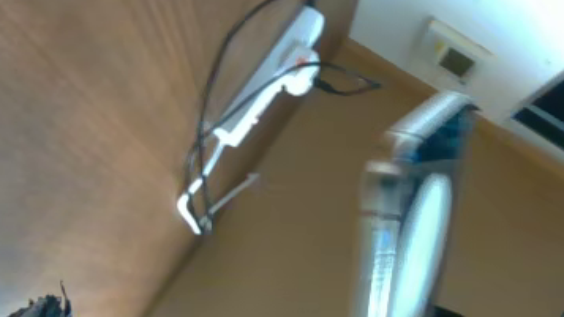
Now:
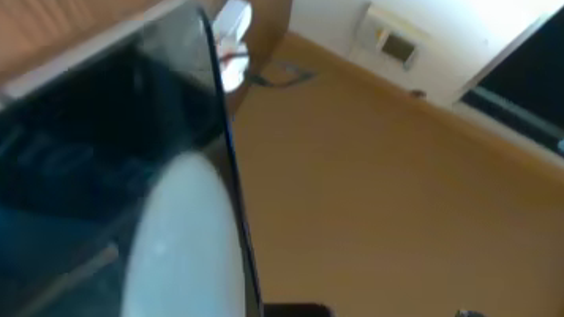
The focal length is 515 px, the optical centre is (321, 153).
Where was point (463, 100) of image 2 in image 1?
[516, 117]
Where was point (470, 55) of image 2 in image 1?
[528, 74]
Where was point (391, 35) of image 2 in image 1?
[450, 50]
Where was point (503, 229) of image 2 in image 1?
[548, 248]
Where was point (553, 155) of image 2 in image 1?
out of view
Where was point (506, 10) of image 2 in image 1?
out of view
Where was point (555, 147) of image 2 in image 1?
out of view
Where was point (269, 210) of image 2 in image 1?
[319, 210]
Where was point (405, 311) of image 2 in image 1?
out of view
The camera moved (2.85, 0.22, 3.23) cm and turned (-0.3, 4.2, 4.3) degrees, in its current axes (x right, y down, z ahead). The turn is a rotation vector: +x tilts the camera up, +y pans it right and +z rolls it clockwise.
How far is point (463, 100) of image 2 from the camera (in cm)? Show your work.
In image 1: (516, 117)
Lens distortion: small
Without the rotation = (516, 117) rotated by (0.3, -4.2, -4.3) degrees = (471, 102)
Disparity in x = 471 - 463 = 8 px, too small to triangulate
Depth by eye ≈ 103.2 cm
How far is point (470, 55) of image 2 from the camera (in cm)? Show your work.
In image 1: (528, 74)
Lens distortion: small
Without the rotation = (528, 74) rotated by (0.3, -4.2, -4.3) degrees = (479, 60)
Disparity in x = 479 - 470 = 9 px, too small to triangulate
Depth by eye ≈ 88.4 cm
